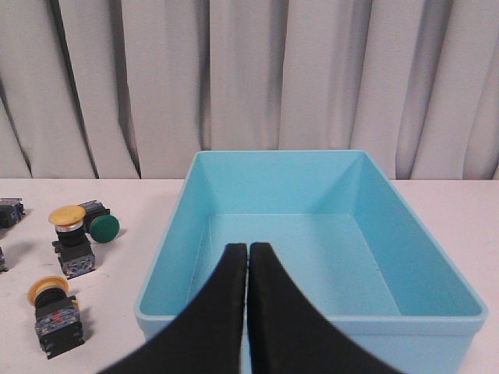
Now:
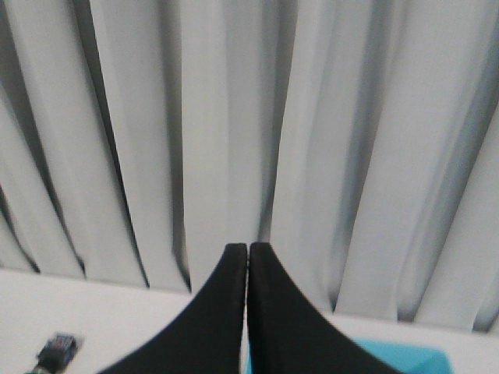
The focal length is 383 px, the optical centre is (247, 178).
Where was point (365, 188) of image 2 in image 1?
[288, 24]
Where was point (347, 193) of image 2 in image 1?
[274, 39]
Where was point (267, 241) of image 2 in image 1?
[209, 102]
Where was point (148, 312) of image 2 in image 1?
[98, 192]
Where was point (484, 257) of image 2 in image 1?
[393, 81]
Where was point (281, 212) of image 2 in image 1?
[218, 57]
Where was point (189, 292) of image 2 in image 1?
[140, 178]
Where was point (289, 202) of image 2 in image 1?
[223, 43]
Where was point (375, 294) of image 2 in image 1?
[310, 146]
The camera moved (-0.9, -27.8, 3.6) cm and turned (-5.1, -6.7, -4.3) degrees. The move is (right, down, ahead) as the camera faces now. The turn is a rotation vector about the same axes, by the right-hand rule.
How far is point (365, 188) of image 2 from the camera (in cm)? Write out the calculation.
In image 1: (288, 24)
Lens distortion: small
Corrected for the turn = (288, 24) rotated by (5.1, 6.7, 4.3) degrees = (350, -16)
Shift in y = -16 - 188 = -204 px
Pixels from centre = -16 - 178 = -194 px
Depth = (focal length * move down - pixels from centre * move ahead) / shift = (383 * (-27.8) - (-194) * 3.6) / (-204) = (-10647.4 - (-698.4)) / (-204) = -9949 / (-204) = 48.8 cm
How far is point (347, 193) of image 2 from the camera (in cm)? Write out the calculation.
In image 1: (274, 39)
Lens distortion: small
Corrected for the turn = (274, 39) rotated by (5.1, 6.7, 4.3) degrees = (334, 1)
Shift in y = 1 - 193 = -192 px
Pixels from centre = 1 - 178 = -177 px
Depth = (focal length * move down - pixels from centre * move ahead) / shift = (383 * (-27.8) - (-177) * 3.6) / (-192) = (-10647.4 - (-637.2)) / (-192) = -10010.2 / (-192) = 52.1 cm
